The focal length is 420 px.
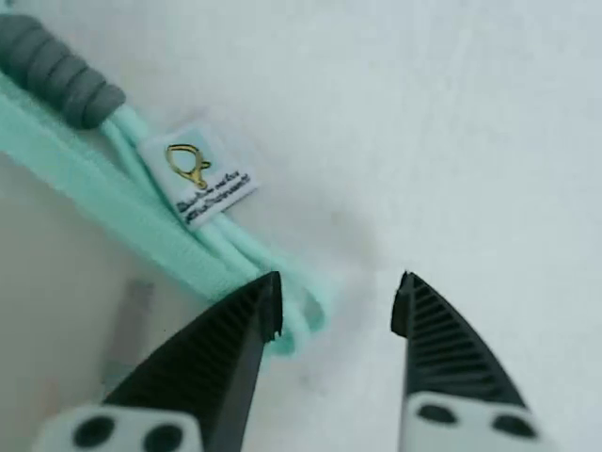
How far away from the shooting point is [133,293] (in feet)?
0.49

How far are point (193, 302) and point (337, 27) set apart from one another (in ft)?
0.34

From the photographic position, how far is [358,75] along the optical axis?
0.443ft

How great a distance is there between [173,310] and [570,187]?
14.3cm

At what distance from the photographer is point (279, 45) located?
5.24 inches

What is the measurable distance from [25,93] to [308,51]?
87 mm

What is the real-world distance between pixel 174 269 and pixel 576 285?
0.453 feet

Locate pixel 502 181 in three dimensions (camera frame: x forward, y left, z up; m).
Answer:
(0.141, -0.064, 0.015)

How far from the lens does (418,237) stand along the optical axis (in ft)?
0.48

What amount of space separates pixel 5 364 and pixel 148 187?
8.7 cm

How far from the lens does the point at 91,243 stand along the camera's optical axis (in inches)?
5.78

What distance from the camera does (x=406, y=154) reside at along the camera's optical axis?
14.0 cm

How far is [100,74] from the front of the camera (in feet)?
0.43

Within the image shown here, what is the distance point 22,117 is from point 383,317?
129mm

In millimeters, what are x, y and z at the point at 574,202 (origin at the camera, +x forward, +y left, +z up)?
(144, -89, 8)

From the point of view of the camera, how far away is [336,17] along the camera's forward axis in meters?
0.13

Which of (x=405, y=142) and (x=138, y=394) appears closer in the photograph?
(x=138, y=394)

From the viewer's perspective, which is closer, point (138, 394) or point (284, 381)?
point (138, 394)

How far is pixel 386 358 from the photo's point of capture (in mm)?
154

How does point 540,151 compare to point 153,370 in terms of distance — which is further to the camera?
point 540,151

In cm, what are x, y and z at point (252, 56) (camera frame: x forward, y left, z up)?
(13.4, 1.8, 5.3)
